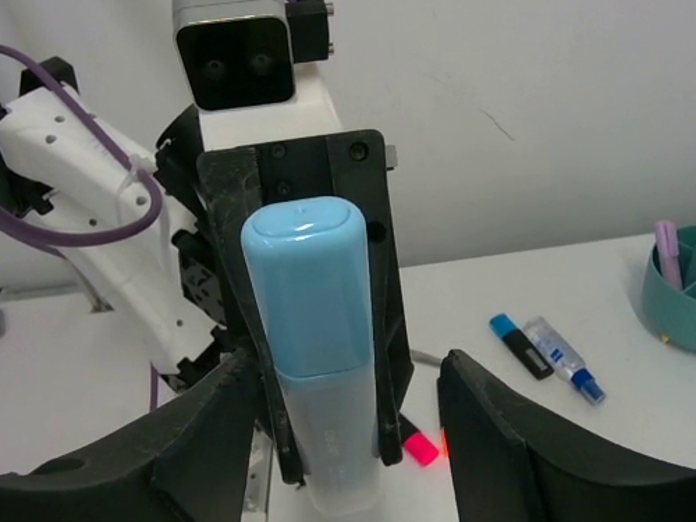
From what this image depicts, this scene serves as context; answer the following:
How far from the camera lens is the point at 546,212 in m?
0.889

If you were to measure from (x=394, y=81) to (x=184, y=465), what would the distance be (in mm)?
729

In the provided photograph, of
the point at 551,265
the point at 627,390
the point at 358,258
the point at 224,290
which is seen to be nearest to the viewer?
the point at 358,258

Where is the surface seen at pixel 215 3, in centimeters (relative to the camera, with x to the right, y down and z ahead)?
(-4.8, -9.4, 20.2)

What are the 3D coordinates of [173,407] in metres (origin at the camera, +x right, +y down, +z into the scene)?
(-0.033, 0.027, 0.102)

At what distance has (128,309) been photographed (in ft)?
1.658

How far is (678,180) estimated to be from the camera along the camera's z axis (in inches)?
33.66

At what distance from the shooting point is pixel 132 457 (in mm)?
78

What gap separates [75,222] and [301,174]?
1.034 ft

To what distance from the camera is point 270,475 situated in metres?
0.605

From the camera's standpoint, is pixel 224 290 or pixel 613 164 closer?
pixel 224 290

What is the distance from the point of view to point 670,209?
2.916ft

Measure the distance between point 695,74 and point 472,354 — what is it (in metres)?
0.499

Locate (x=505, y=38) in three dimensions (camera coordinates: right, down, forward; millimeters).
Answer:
(207, -291, 718)

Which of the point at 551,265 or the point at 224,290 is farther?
the point at 551,265

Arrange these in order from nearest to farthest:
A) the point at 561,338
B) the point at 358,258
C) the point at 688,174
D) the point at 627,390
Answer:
the point at 358,258 < the point at 627,390 < the point at 561,338 < the point at 688,174

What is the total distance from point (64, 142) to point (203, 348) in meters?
0.228

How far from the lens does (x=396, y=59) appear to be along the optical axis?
735 mm

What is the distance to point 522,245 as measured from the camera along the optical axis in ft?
3.050

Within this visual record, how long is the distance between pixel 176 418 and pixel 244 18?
0.503 ft

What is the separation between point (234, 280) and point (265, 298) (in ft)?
0.291

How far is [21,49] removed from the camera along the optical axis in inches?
28.20

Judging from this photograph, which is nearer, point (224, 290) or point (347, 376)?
point (347, 376)
